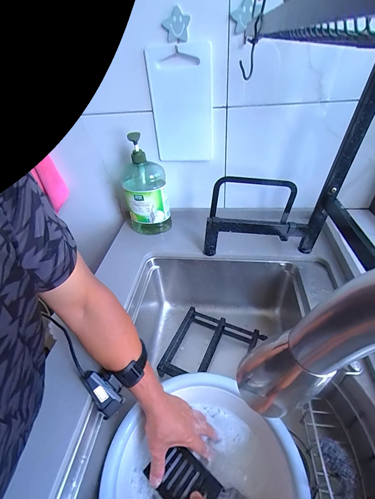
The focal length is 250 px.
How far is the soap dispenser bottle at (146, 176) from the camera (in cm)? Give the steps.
Opposite edges: (137, 131), (151, 235)
True size: about 29.0 cm
Size in pixels = sqrt((151 - 137)^2 + (235 - 131)^2) = 105 px
Depth = focal length * true size / size in pixels = 250 * 29.0 / 105 = 69.0 cm
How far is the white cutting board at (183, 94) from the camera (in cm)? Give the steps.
Opposite edges: (177, 43), (180, 161)
True size: about 29.5 cm
Size in pixels = sqrt((180 - 177)^2 + (161 - 43)^2) = 118 px
Depth = focal length * true size / size in pixels = 250 * 29.5 / 118 = 62.5 cm
